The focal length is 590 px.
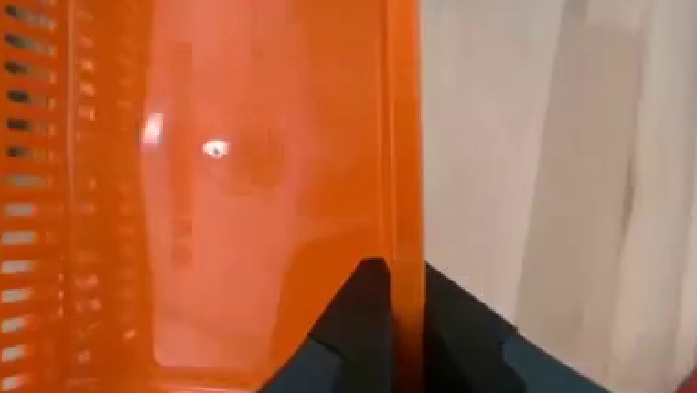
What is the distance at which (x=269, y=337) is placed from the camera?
0.173m

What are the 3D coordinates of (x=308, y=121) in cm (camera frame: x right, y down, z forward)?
(-1.2, -2.2, 17.4)

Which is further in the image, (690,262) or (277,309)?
(690,262)

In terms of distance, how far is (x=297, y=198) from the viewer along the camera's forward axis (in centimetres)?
17.4

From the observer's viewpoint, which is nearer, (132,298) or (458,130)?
(132,298)

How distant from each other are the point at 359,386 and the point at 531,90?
266 mm

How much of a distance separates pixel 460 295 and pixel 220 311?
103mm

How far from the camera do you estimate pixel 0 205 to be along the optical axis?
163 mm

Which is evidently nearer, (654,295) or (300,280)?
(300,280)

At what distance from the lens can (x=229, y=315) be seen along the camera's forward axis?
17.6 cm

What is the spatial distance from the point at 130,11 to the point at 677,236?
27.2cm

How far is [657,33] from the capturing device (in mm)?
318

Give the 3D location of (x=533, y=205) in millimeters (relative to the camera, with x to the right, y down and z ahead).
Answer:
(90, 4, 291)

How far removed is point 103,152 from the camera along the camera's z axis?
185mm

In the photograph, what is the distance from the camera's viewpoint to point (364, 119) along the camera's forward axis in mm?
171

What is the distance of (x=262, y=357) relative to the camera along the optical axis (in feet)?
0.567

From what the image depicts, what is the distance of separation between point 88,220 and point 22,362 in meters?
0.045

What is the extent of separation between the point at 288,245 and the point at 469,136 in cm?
14.9

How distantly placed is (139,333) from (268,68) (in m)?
0.090

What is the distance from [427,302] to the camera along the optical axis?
0.289 ft

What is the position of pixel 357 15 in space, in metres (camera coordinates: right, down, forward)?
(0.003, -0.053, 0.172)
